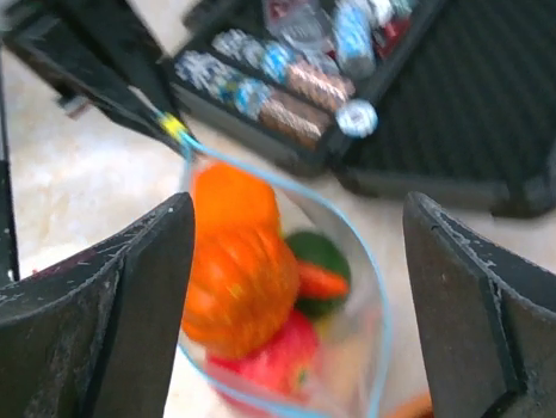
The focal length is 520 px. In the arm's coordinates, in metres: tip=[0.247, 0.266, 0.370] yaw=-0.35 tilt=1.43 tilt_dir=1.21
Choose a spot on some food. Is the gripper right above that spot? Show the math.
Food: at (243, 275)
Where the gripper would land: (274, 351)
Offset right in the picture ≈ -0.022 m
Offset up in the picture ≈ 0.034 m
Picture right, in the arm's axes = (cos(yaw), sin(yaw)) = (cos(-0.35), sin(-0.35)) = (0.939, -0.343)
Picture up, in the arm's axes = (-sin(yaw), cos(yaw)) = (0.343, 0.939)
Move = offset right * picture right + offset up * picture up = -0.022 * (0.939, -0.343) + 0.034 * (0.343, 0.939) = (-0.009, 0.039) m
New position = tip + move = (0.247, 0.266) + (-0.009, 0.039) = (0.238, 0.305) m
Distance to move = sqrt((-0.009)^2 + 0.039^2) = 0.040 m
Lined up (within 0.02 m)? 0.040 >= 0.02, so no
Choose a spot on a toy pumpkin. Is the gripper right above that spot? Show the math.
Toy pumpkin: at (233, 196)
Where the gripper would land: (274, 351)
Offset right in the picture ≈ -0.033 m
Offset up in the picture ≈ 0.090 m
Picture right, in the arm's axes = (cos(yaw), sin(yaw)) = (cos(-0.35), sin(-0.35)) = (0.939, -0.343)
Picture up, in the arm's axes = (-sin(yaw), cos(yaw)) = (0.343, 0.939)
Move = offset right * picture right + offset up * picture up = -0.033 * (0.939, -0.343) + 0.090 * (0.343, 0.939) = (0.000, 0.096) m
New position = tip + move = (0.247, 0.266) + (0.000, 0.096) = (0.247, 0.362) m
Distance to move = sqrt(0.000^2 + 0.096^2) = 0.096 m
Lined up (within 0.02 m)? 0.096 >= 0.02, so no
